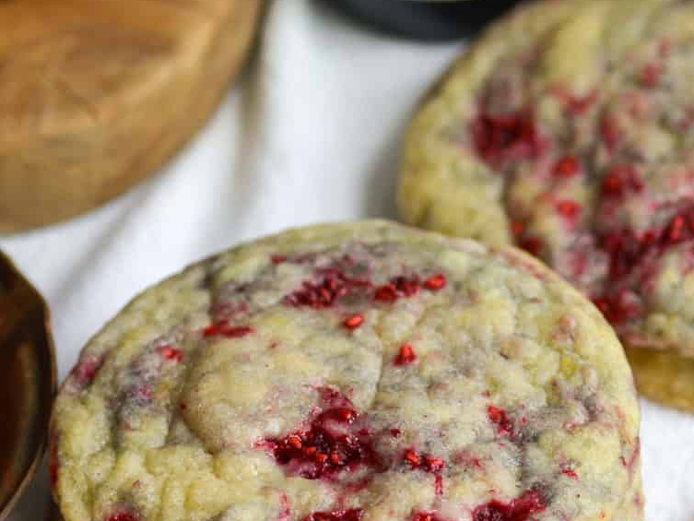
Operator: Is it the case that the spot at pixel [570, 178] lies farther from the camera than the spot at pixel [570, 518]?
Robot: Yes
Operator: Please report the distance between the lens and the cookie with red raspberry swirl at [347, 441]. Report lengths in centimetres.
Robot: From where the picture was taken, the cookie with red raspberry swirl at [347, 441] is about 38.9 cm away.
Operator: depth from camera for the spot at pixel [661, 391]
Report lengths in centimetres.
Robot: The z-distance from the camera to the spot at pixel [661, 391] is 42.9 cm.
